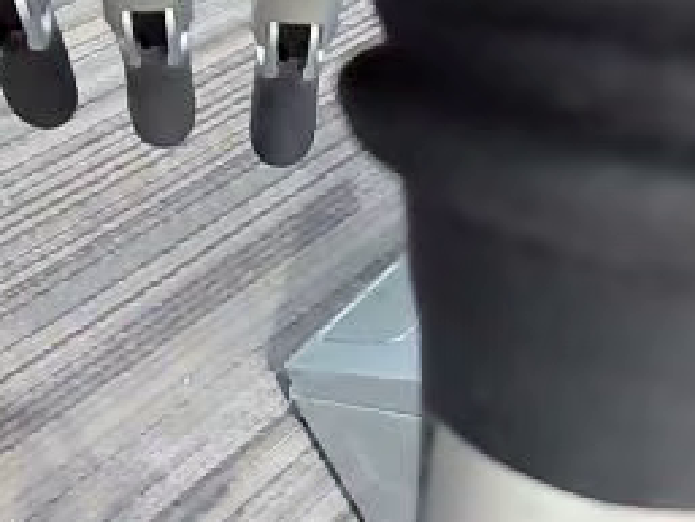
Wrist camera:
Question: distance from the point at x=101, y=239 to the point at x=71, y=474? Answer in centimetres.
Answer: 16.1

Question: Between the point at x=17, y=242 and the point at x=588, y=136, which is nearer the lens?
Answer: point at x=588, y=136

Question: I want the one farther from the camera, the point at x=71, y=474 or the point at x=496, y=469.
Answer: point at x=71, y=474

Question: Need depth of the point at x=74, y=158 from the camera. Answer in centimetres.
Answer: 54.7

